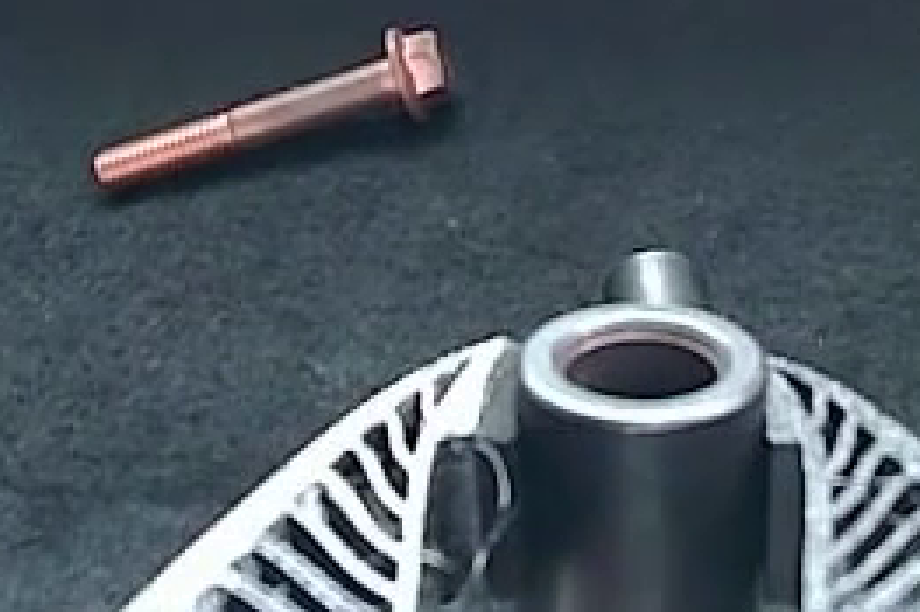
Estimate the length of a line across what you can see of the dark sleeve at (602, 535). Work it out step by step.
Actual size ≈ 2.0 cm
Edge pixels: (512, 530), (764, 545)
Size in pixels = sqrt((764 - 512)^2 + (545 - 530)^2) = 252 px
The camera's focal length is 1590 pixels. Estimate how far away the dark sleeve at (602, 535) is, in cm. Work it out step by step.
Distance from the camera = focal length * actual size / size in pixels = 1590 * 2.0 / 252 = 12.6 cm
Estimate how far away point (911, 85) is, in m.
0.324
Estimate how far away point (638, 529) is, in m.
0.120
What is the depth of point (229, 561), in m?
0.104
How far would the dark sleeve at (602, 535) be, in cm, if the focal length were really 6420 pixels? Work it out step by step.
Distance from the camera = focal length * actual size / size in pixels = 6420 * 2.0 / 252 = 51.0 cm
